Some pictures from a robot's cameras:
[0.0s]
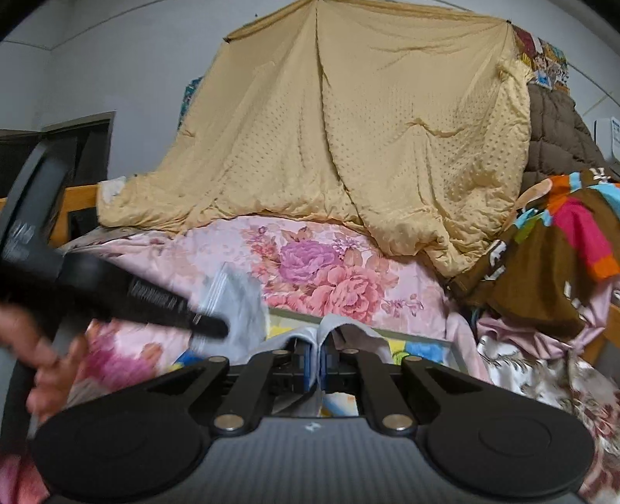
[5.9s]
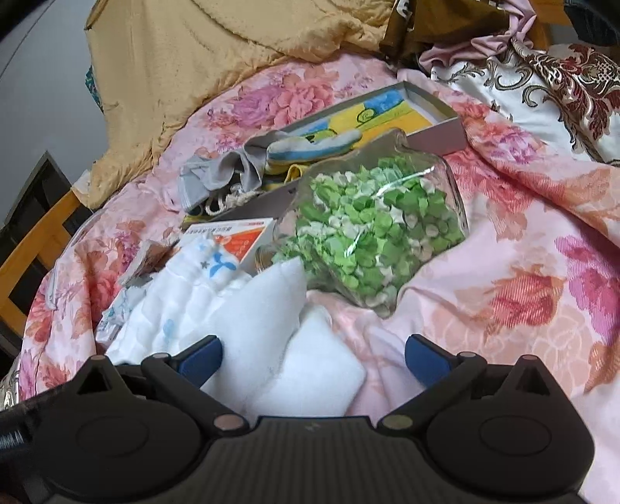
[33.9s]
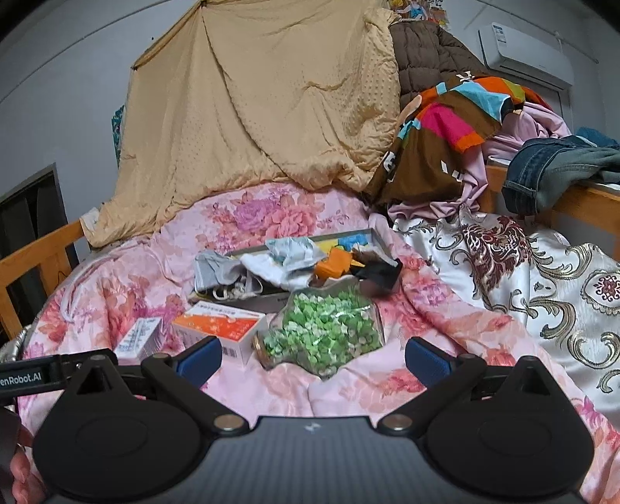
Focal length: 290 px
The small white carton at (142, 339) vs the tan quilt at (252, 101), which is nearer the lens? the small white carton
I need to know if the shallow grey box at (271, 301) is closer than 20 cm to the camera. no
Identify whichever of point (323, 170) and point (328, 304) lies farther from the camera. point (323, 170)
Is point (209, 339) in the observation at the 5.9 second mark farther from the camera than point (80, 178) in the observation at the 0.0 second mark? no
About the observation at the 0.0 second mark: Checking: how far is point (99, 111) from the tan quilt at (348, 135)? 147.3 cm
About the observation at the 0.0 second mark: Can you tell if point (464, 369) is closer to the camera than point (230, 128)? yes
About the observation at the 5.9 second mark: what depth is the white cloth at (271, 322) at 15.3 cm
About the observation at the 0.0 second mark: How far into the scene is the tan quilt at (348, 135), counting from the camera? 81.3 cm
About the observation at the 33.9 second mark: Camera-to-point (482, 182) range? 55.1 cm
